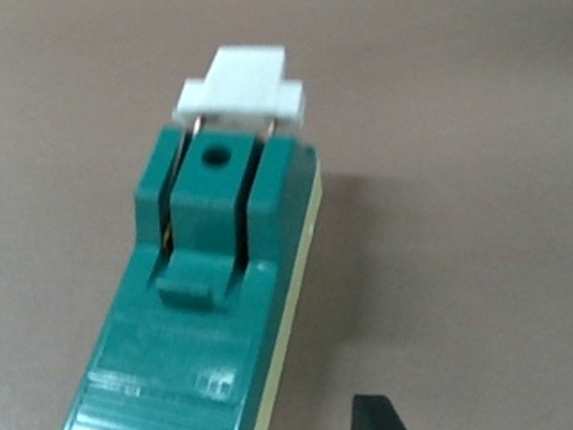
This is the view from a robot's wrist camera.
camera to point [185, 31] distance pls It's roughly 0.309 metres from the lens.
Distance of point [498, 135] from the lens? The depth is 0.254 metres.
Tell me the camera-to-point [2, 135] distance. I'd estimate 0.277 metres.
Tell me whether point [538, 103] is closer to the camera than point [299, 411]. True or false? False
